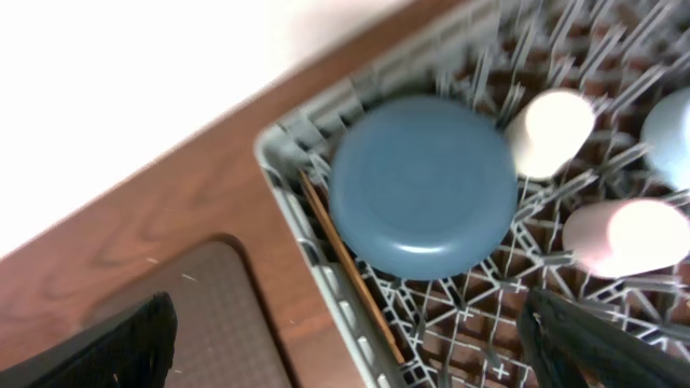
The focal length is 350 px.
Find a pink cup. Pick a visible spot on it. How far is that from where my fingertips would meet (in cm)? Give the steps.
Where the fingertips would meet: pixel (341, 321), depth ≈ 9.5 cm
Pink cup: pixel (626, 235), depth ≈ 28.2 cm
Ahead = object depth - fingertip depth = 28.2 - 9.5 = 18.7 cm
Right of the fingertips ≈ 23.3 cm
Down from the fingertips ≈ 0.0 cm
Distance = √(ahead² + right² + down²) = √(18.7² + 23.3² + 0.0²) = 29.9 cm
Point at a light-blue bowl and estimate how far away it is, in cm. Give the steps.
Position in the image: (423, 193)
Edge pixels: (334, 158), (511, 217)
Apparent size = √((511 - 334)² + (217 - 158)²) = 187 px
Physical size ≈ 18.0 cm
Depth = focal length · physical size / apparent size = 350 · 18.0 / 187 = 33.7 cm
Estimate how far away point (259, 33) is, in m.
0.441
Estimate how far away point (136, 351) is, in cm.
7.9
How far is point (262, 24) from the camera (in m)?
0.431
